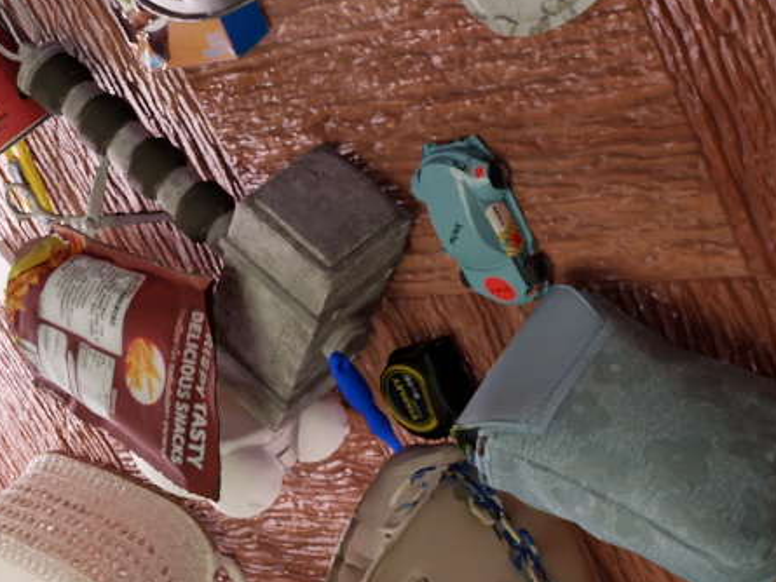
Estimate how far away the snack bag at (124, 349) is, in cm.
101.5
